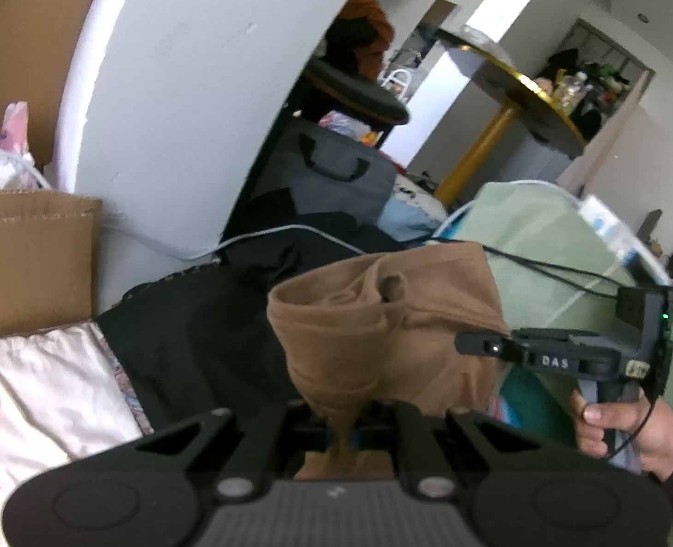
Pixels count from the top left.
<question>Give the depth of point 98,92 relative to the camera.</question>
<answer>21.6 centimetres</answer>
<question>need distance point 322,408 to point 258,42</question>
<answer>34.2 centimetres</answer>
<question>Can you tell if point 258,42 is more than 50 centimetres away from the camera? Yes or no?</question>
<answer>no</answer>
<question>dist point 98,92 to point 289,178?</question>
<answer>47.3 centimetres</answer>
